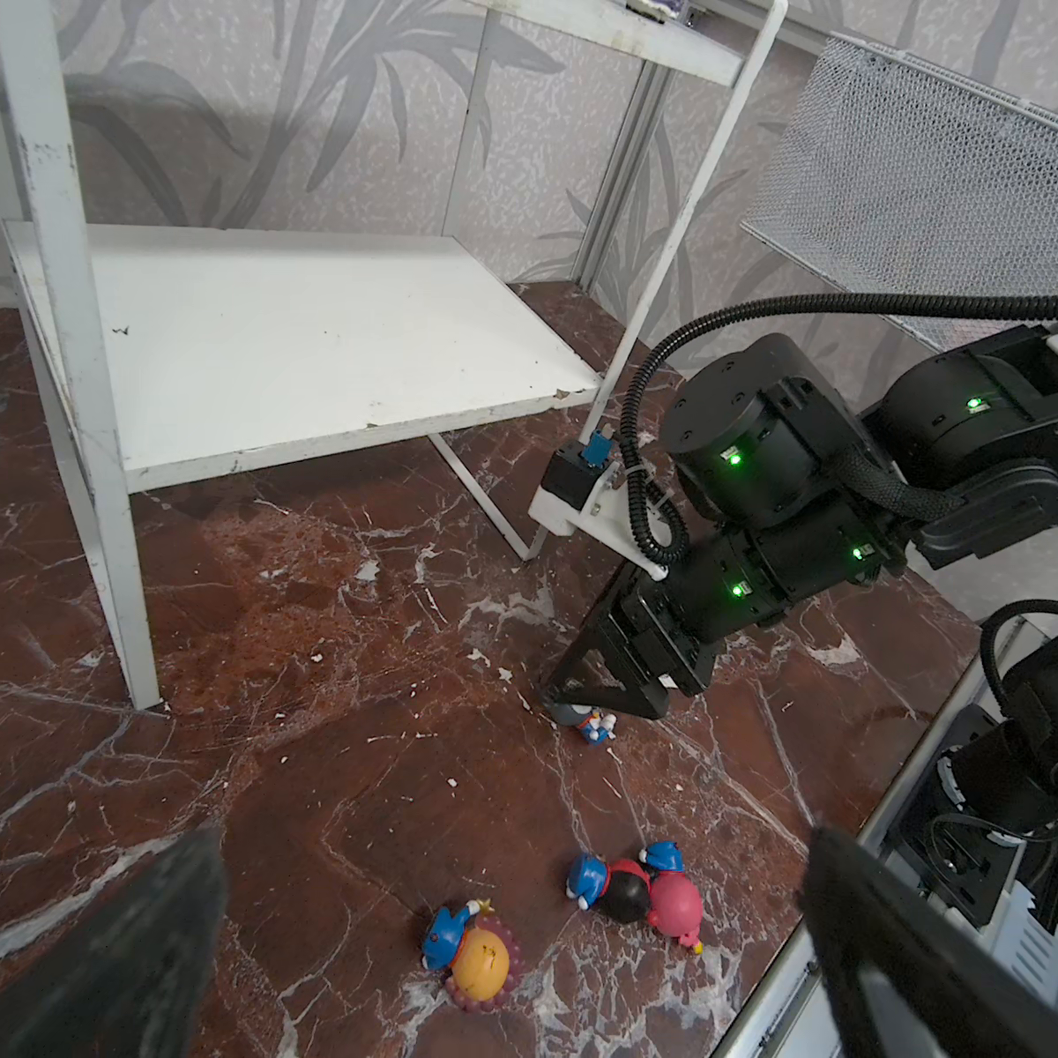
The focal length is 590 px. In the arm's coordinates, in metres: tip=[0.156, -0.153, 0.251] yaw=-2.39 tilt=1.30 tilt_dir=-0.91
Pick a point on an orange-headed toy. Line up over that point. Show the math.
Orange-headed toy: pixel (481, 962)
Where the gripper would land: below the image
Gap right in the image: about 0.057 m
Gap up in the image: about 0.039 m
Image right, in the arm's axes = (cos(yaw), sin(yaw)) = (cos(-2.39), sin(-2.39)) = (-0.731, -0.683)
Image up, in the arm's axes = (-sin(yaw), cos(yaw)) = (0.683, -0.731)
Move = gap right * image right + gap up * image up = 0.057 * (-0.731, -0.683) + 0.039 * (0.683, -0.731) = (-0.015, -0.067) m
Goal = tip + move = (0.156, -0.153) + (-0.015, -0.067) = (0.141, -0.220) m
Length of the move = sqrt((-0.015)^2 + (-0.067)^2) = 0.069 m
Lined up before moving (within 0.02 m)? 0.069 >= 0.02, so no
